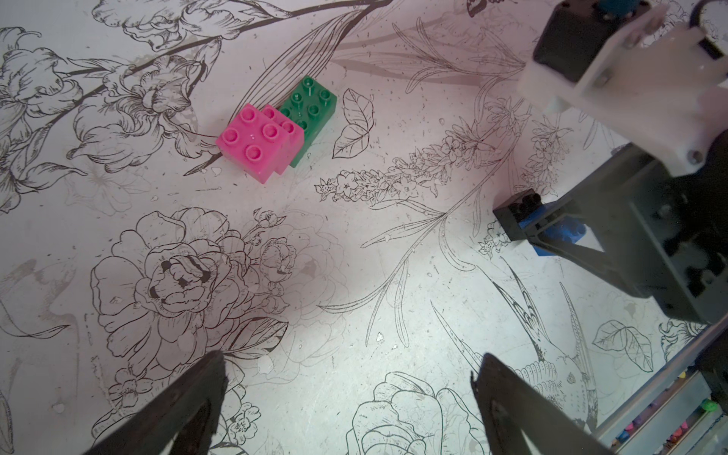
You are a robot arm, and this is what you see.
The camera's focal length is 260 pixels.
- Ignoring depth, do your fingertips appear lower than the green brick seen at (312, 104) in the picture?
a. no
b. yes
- b
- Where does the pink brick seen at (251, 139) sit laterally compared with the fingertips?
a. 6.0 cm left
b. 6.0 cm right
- a
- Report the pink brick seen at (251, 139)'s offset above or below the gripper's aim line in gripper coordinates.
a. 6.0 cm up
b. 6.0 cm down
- a
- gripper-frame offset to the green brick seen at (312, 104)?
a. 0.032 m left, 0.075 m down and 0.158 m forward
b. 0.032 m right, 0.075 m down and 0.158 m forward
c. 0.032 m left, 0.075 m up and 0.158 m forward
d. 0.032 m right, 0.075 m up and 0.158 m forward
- c
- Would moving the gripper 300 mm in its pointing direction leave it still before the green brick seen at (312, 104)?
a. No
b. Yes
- a
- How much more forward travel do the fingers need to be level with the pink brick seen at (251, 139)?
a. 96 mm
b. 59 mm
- a
